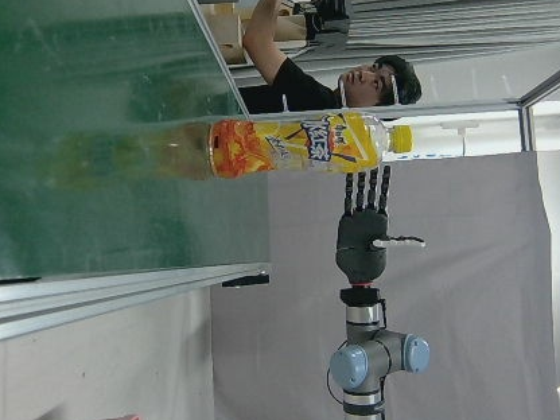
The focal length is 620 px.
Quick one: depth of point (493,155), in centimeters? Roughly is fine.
178 cm

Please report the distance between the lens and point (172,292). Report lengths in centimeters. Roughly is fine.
48 cm

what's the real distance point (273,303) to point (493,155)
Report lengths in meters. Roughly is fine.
0.75 m

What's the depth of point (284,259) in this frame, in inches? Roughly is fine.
70 in

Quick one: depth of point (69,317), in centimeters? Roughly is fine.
27 cm

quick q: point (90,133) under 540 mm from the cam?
Yes

